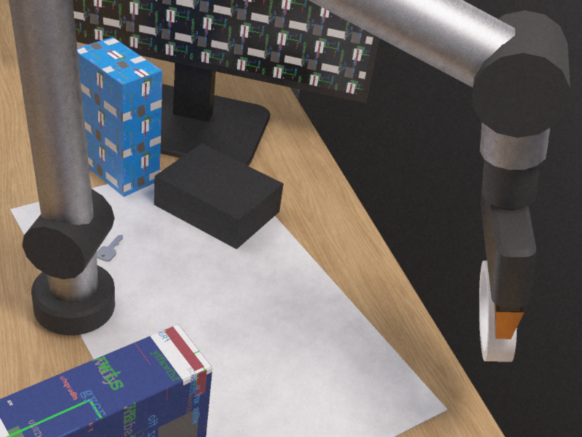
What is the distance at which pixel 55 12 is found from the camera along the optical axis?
2.177ft

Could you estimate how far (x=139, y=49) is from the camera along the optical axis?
114.6 cm

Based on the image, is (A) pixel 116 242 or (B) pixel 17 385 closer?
(B) pixel 17 385

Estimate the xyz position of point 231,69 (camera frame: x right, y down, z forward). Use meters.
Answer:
(-0.083, -0.208, 1.135)

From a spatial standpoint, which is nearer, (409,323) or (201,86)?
(409,323)

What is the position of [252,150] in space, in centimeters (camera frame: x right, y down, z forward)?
(-5.5, -9.8, 116.7)

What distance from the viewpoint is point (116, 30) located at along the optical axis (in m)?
1.133

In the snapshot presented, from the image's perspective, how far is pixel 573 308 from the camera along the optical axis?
1.194m

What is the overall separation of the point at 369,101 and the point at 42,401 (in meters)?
1.256

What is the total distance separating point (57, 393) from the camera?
2.087 ft

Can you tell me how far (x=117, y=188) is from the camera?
106.7cm

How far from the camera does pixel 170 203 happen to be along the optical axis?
1.040 meters

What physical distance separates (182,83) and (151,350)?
0.584 meters

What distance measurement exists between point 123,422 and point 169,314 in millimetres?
279

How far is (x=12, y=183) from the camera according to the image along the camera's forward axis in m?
1.063

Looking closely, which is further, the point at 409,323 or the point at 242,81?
the point at 242,81

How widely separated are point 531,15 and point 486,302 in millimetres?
306
